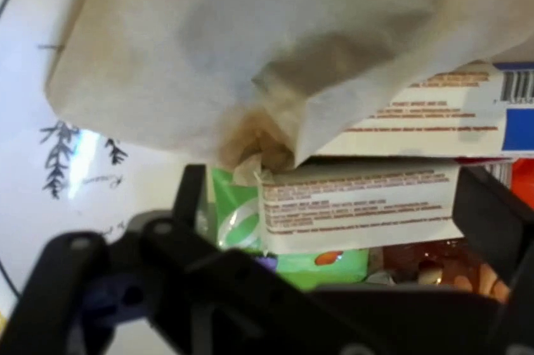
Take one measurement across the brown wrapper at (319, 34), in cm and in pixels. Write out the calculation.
Real span ≈ 14.7 cm
Endpoints: (70, 34), (529, 34)
Apparent span = 529 - 70 = 459 px
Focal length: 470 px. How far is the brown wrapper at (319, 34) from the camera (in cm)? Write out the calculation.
Distance = focal length · real span / apparent span = 470 · 14.7 / 459 = 15.1 cm
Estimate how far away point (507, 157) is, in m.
0.196
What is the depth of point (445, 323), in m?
0.086
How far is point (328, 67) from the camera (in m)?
0.162
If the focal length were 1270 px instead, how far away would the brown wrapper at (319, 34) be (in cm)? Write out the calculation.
Distance = focal length · real span / apparent span = 1270 · 14.7 / 459 = 40.7 cm
